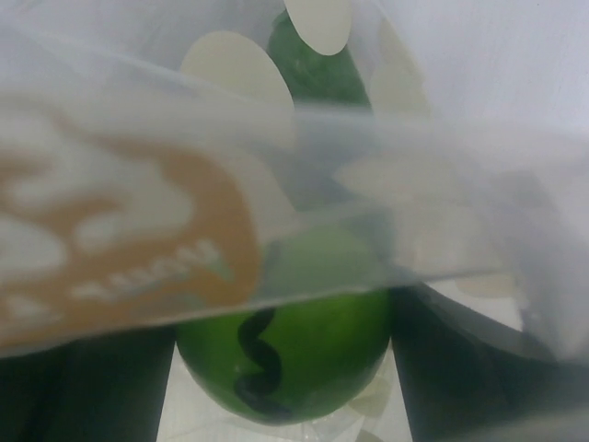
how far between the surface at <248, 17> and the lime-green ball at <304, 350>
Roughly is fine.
About 13 cm
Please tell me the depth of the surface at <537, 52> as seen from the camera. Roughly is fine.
About 17 cm
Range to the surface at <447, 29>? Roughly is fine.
About 16 cm
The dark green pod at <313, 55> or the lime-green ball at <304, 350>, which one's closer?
The lime-green ball
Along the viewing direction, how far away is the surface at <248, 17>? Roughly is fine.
About 15 cm
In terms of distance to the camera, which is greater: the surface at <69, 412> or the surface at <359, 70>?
The surface at <359, 70>
